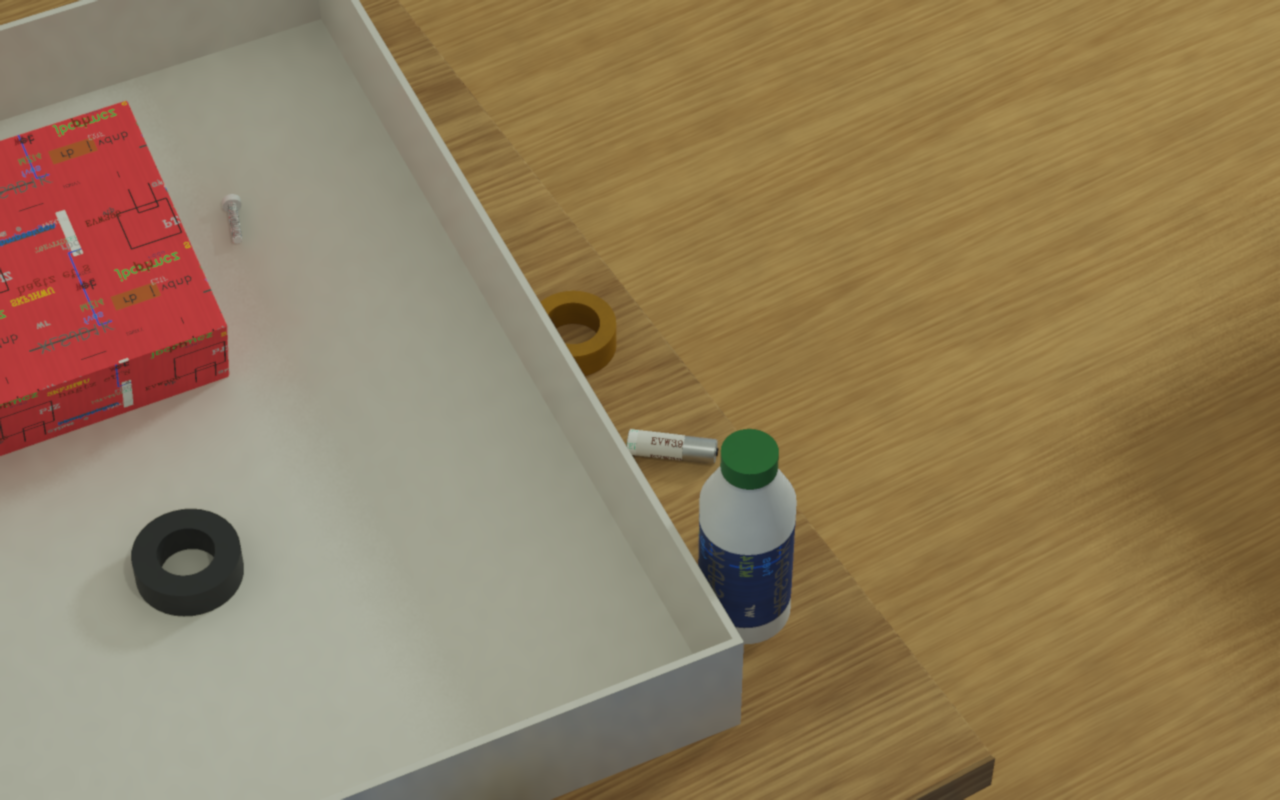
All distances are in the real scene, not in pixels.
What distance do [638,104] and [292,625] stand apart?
4.516 feet

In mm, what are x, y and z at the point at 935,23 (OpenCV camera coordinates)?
(290, -369, 3065)

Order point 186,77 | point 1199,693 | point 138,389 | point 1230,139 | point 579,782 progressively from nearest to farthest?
1. point 579,782
2. point 138,389
3. point 186,77
4. point 1199,693
5. point 1230,139

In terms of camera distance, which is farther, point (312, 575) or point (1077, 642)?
point (1077, 642)

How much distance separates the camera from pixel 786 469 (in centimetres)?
271.0

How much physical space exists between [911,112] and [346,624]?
1416mm

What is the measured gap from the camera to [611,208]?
2.908 metres

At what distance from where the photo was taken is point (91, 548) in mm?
1727

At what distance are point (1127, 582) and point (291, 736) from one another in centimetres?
114.9

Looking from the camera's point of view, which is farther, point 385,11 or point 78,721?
point 385,11

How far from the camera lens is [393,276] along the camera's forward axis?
1.855 metres

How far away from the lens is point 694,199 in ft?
9.564

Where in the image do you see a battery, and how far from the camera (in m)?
[672, 446], 1.759 m

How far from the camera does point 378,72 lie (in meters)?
1.900

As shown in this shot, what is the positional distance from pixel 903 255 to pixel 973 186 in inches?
4.40

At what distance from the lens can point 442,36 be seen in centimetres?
305.6

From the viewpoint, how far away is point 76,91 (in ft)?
6.395

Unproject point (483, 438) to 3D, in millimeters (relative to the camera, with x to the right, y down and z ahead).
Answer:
(-89, 22, 1776)
